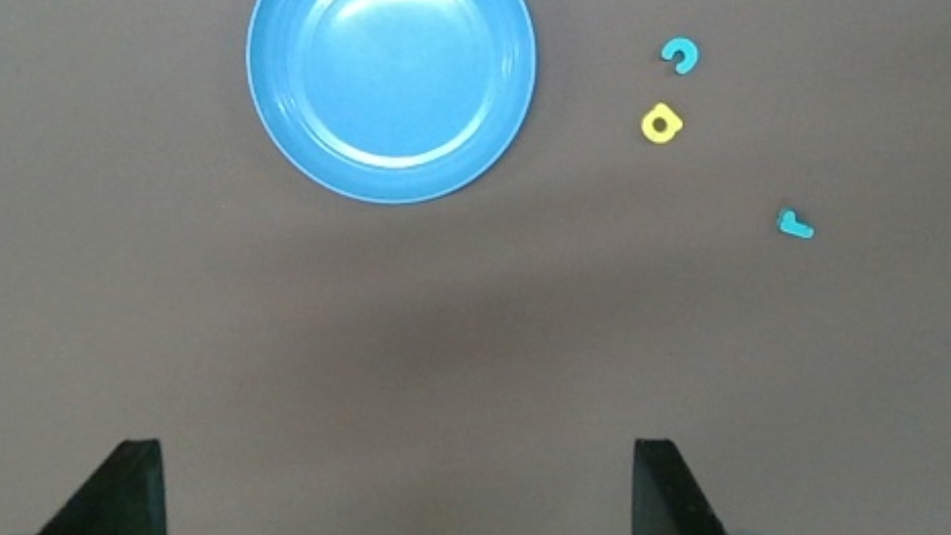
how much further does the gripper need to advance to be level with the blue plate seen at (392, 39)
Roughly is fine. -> 16 inches.
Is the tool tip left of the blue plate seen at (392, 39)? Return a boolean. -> False
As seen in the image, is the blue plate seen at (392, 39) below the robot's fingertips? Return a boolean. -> False.
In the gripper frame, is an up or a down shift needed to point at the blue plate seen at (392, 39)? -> Up.
